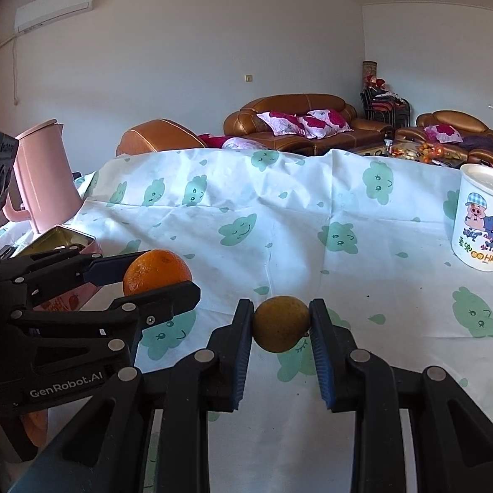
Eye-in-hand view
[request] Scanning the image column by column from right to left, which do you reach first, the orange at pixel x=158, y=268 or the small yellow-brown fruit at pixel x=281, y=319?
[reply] the small yellow-brown fruit
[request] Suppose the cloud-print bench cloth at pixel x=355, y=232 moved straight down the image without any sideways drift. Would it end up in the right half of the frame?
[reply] yes
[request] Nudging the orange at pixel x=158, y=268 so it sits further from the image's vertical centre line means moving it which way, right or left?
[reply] left
